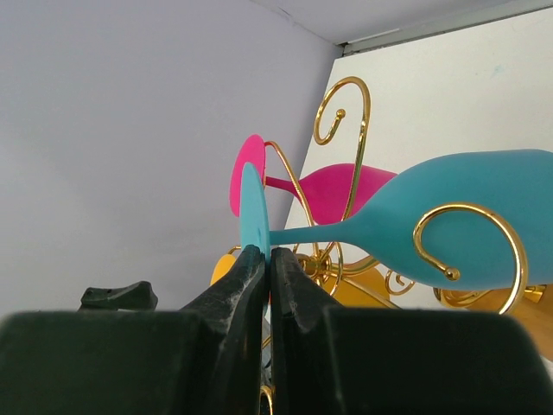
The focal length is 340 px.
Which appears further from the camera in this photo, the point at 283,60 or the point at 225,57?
the point at 283,60

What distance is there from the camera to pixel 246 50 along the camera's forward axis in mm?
780

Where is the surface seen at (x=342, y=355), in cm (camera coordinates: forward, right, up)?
(3.1, 0.6, -1.4)

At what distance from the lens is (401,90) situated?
25.10 inches

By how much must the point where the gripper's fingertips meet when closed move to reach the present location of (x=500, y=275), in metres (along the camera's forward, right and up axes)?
(0.009, 0.109, -0.015)

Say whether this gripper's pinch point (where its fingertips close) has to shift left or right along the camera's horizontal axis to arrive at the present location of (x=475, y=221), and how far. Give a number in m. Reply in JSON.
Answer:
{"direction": "right", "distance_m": 0.095}

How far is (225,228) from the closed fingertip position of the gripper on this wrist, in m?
0.74

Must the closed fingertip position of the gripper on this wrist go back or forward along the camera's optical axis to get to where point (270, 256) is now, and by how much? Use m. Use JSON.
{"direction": "back", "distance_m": 0.028}

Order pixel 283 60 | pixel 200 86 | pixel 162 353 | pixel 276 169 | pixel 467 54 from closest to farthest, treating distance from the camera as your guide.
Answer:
pixel 162 353
pixel 467 54
pixel 200 86
pixel 283 60
pixel 276 169

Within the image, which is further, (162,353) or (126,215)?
(126,215)

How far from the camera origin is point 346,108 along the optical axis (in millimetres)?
778

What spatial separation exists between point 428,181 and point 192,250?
0.75 metres

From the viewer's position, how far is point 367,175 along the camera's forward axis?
342 mm

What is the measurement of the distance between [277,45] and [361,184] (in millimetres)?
602

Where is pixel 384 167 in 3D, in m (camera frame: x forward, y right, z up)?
(0.638, 0.207, 0.071)

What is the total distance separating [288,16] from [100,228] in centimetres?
64.5

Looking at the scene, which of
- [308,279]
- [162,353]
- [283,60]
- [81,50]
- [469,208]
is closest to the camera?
[162,353]

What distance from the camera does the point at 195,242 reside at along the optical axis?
85.1 cm

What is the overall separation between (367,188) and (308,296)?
10.32 inches

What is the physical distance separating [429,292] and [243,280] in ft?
1.60

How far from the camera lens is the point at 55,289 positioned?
2.416 feet

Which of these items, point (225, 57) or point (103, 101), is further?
point (225, 57)

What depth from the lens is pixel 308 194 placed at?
0.33 metres

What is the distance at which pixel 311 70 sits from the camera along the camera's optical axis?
2.841 feet

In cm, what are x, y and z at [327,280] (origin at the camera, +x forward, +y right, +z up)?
(23.7, 3.7, -5.3)

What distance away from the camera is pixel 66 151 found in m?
0.68

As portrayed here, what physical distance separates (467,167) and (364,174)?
179 mm
